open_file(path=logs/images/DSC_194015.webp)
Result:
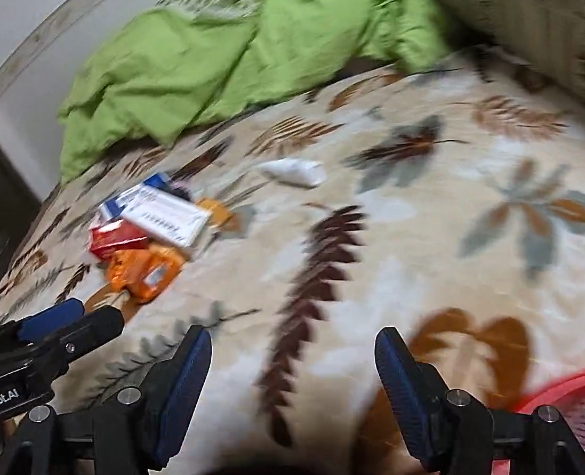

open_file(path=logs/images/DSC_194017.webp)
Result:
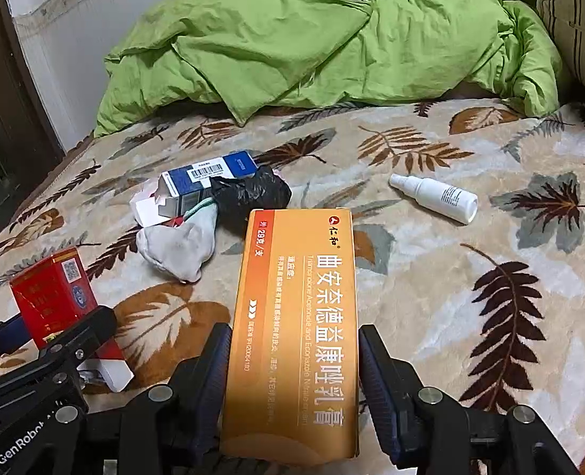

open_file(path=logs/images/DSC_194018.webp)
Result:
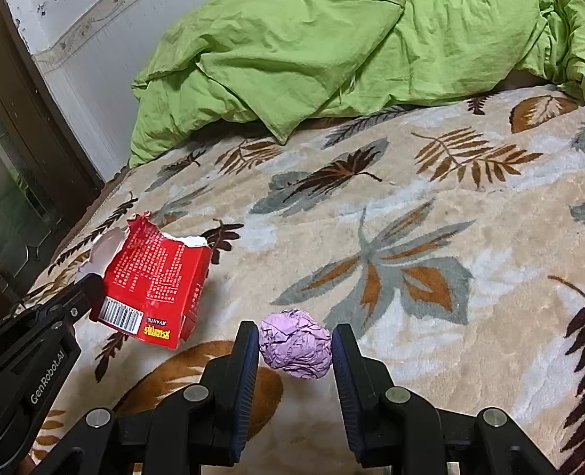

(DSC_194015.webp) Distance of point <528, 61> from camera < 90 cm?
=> yes
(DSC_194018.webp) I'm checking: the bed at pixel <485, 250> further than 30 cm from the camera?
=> no
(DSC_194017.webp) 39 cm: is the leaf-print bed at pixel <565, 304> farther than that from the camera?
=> no
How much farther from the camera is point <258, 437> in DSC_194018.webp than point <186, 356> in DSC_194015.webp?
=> 8.4 cm
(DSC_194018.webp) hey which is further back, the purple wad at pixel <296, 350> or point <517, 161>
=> point <517, 161>
